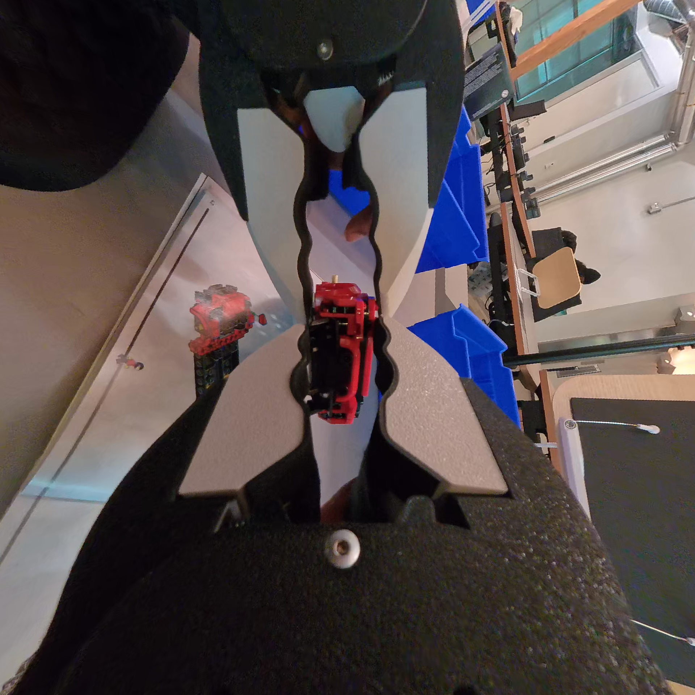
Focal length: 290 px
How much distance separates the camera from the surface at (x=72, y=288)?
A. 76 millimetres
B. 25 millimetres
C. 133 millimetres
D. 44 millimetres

C. 133 millimetres

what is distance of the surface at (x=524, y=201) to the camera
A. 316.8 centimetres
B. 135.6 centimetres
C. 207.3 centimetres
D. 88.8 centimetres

C. 207.3 centimetres

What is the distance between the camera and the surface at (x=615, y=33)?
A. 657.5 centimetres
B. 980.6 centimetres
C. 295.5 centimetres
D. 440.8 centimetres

D. 440.8 centimetres

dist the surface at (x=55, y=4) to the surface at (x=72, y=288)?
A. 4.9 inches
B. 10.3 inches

A. 4.9 inches

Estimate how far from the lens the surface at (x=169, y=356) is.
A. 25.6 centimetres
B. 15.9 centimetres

B. 15.9 centimetres

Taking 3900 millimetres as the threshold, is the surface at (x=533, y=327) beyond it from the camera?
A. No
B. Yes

A. No

